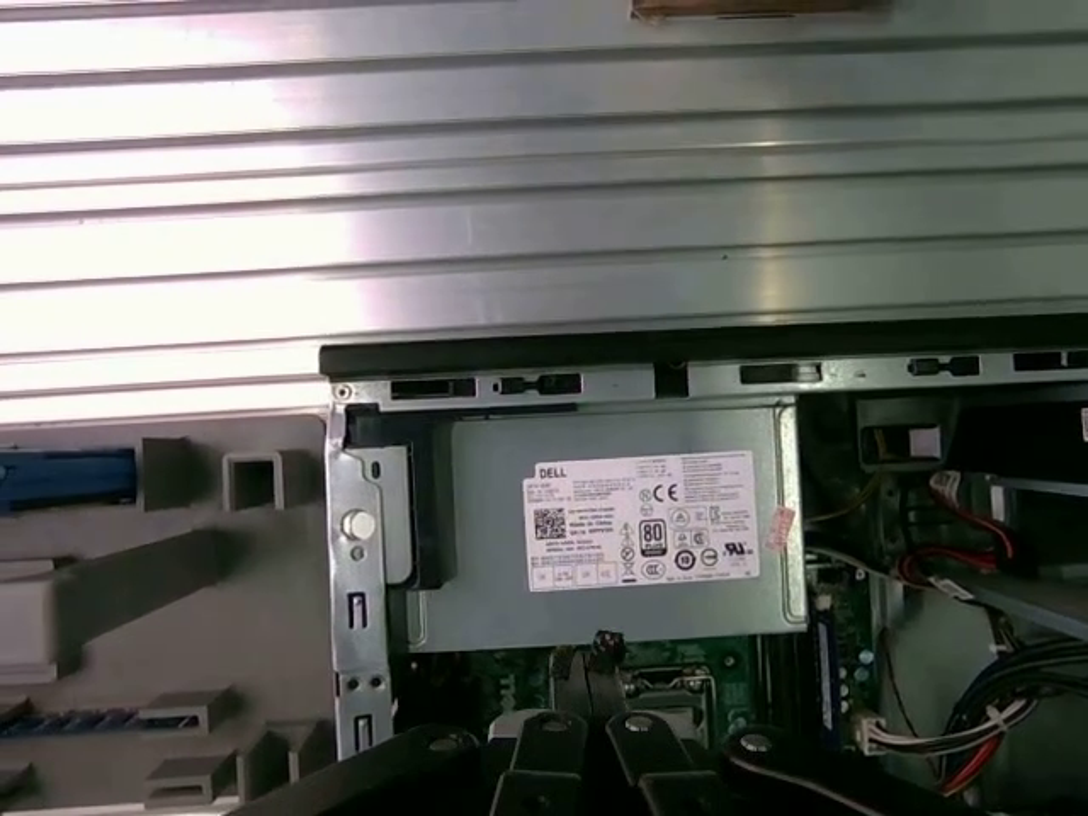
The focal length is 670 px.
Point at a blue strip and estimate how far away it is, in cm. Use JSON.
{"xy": [68, 478], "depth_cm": 28.8}
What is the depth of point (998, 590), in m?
0.281
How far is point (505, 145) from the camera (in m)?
0.384
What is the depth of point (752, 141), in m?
0.388
